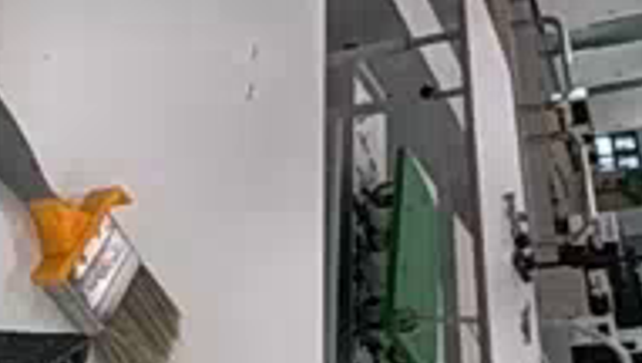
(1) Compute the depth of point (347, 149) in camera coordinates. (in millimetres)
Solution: 2947
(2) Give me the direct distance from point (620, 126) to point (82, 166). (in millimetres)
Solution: 11576
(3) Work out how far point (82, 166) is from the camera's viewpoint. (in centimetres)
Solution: 37.9
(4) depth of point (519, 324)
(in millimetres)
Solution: 1574
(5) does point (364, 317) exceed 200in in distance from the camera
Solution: No.
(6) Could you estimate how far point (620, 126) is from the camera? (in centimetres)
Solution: 1092.6
